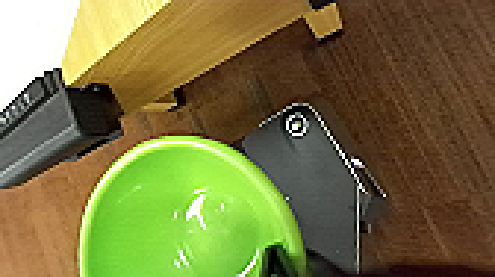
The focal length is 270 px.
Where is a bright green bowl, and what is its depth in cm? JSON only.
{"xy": [184, 213], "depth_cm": 17.8}
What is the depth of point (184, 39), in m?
0.242
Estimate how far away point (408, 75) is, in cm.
79.4
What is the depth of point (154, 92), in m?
0.357
